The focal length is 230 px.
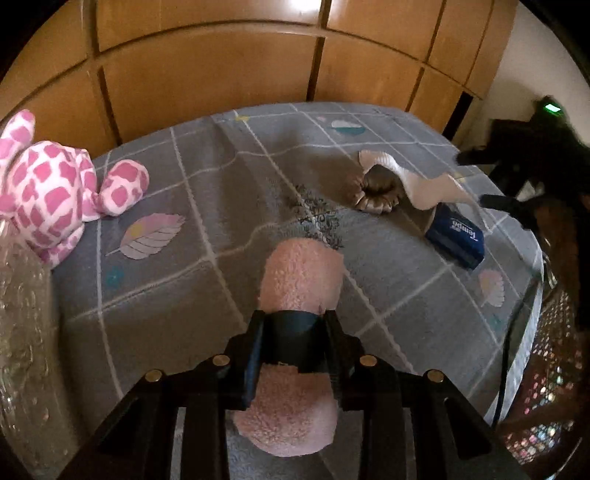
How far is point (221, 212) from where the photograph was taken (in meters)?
0.187

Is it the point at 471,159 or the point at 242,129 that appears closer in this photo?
the point at 471,159

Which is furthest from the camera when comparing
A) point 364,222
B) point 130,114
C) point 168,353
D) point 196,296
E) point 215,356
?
point 130,114

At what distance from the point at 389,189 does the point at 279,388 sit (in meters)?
0.219

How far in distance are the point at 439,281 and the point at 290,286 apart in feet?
0.506

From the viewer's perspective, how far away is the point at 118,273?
0.144m

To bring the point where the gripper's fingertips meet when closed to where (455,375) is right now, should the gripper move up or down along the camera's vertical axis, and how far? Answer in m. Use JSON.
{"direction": "down", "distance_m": 0.060}

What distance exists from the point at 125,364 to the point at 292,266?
13.0cm

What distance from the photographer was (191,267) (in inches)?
6.15

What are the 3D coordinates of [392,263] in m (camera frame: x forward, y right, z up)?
(0.184, 0.087, -0.005)

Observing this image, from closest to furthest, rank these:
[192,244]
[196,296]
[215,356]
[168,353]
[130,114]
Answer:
[215,356], [168,353], [196,296], [192,244], [130,114]

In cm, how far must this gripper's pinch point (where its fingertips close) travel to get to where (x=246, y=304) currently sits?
3.5

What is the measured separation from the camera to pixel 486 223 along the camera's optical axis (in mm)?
251

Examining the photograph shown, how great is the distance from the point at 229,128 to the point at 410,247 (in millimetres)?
271

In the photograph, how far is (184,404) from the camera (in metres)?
0.061

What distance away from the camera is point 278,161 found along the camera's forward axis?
9.43 inches

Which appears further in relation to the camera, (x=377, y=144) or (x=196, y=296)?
(x=377, y=144)

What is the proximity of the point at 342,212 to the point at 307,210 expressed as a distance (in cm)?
3.5

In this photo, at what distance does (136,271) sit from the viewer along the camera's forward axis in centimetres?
14.7

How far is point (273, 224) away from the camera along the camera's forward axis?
0.616 ft

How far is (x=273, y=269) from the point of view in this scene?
0.122m

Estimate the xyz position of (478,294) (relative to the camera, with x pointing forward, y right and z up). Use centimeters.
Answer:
(17.7, 19.5, -3.8)

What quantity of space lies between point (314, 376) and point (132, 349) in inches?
4.77

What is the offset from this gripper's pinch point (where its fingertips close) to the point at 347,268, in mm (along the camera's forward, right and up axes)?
(44, 43, 26)

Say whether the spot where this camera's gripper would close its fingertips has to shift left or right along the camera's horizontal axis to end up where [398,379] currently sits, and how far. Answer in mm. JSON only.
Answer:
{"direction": "right", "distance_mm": 37}

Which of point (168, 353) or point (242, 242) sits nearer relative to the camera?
point (168, 353)

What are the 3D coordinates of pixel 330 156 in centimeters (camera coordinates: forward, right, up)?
(26.2, 4.7, 12.6)
